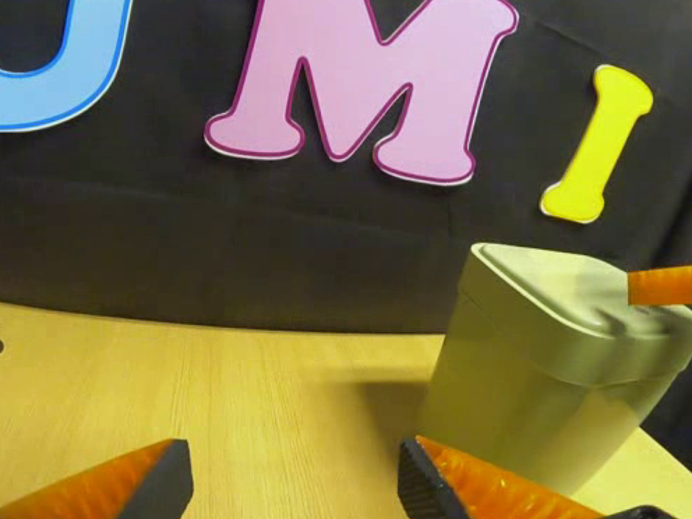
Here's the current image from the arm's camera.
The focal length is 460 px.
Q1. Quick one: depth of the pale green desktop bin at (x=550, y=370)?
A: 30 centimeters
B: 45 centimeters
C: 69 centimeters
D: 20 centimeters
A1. A

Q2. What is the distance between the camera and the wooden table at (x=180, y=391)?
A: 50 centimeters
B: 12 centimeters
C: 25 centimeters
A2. A

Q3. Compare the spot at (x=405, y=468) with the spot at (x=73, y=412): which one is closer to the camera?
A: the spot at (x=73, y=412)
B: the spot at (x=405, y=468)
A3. B

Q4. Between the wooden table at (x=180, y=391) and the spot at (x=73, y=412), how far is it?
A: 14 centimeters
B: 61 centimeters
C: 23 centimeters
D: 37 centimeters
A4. A

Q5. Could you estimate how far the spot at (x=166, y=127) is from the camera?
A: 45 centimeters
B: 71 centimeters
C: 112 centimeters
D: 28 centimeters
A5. A

